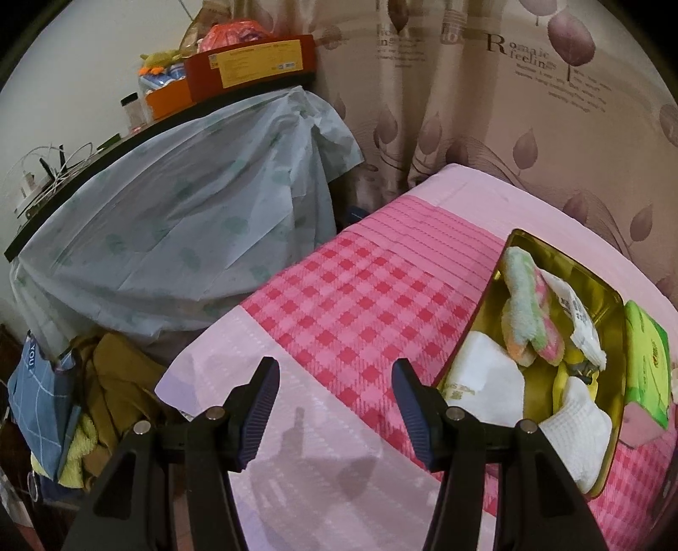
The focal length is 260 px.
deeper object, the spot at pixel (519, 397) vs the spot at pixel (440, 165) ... spot at pixel (440, 165)
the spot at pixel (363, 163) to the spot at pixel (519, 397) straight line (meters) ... 0.707
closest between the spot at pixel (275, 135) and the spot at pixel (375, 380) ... spot at pixel (375, 380)
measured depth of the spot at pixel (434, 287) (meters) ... 0.254
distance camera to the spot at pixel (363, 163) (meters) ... 0.687
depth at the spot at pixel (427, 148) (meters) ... 0.429
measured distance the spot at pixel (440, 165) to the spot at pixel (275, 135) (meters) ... 0.407
